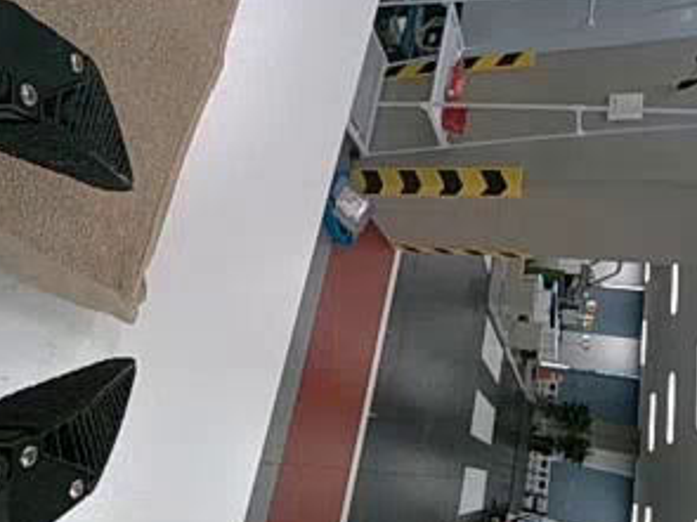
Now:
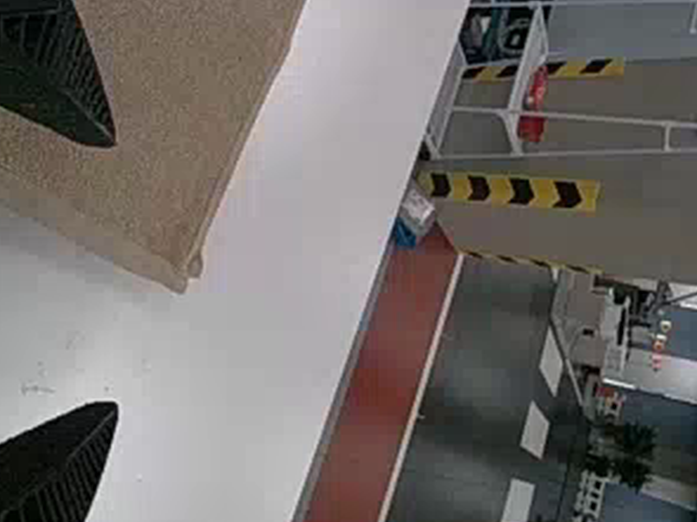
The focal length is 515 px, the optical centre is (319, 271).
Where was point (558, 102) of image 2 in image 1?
[477, 95]
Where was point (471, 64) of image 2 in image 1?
[392, 62]
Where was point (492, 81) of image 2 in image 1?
[414, 77]
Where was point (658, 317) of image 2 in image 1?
[583, 299]
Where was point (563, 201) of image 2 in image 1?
[490, 189]
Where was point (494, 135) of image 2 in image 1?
[420, 129]
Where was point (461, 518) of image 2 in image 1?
[421, 512]
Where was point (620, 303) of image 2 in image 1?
[549, 288]
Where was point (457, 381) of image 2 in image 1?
[404, 376]
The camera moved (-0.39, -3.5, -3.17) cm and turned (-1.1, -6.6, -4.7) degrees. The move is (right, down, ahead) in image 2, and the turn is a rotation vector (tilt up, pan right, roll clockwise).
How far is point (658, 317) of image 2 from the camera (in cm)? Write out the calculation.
In image 1: (583, 299)
Lens distortion: small
Corrected for the turn = (583, 299) rotated by (1.1, 6.6, 4.7) degrees = (659, 316)
Parallax in x = 659 - 658 = 1 px, too small to triangulate
Estimated depth ≈ 1097.1 cm
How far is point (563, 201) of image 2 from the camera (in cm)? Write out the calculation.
In image 1: (490, 189)
Lens distortion: small
Corrected for the turn = (490, 189) rotated by (1.1, 6.6, 4.7) degrees = (566, 192)
Parallax in y = 192 - 201 = -9 px, too small to triangulate
Estimated depth ≈ 216.3 cm
